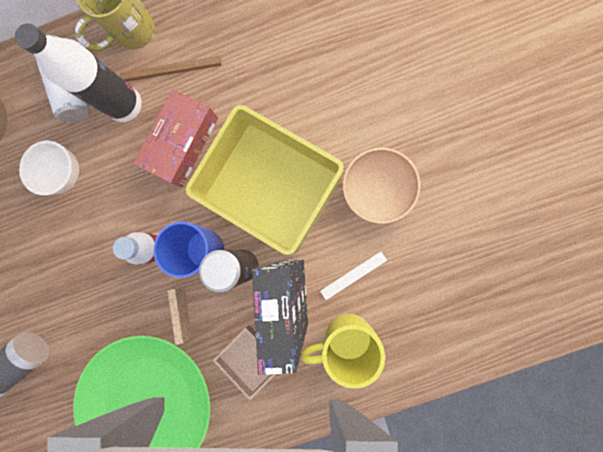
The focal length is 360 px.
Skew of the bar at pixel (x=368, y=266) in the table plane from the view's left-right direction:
33 degrees
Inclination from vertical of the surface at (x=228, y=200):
90 degrees
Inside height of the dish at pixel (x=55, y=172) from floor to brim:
20 mm
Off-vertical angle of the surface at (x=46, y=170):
90 degrees
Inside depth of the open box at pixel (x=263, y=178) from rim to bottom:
71 mm
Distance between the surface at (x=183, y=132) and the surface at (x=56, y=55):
178 mm
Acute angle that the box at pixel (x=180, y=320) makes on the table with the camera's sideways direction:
80 degrees
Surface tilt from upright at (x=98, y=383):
63 degrees
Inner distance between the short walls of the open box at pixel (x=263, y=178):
173 mm
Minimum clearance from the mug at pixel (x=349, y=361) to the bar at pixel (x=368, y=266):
32 mm
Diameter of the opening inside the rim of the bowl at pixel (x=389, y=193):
108 mm
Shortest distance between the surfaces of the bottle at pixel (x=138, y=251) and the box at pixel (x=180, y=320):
49 mm
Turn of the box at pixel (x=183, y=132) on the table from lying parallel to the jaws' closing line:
64 degrees
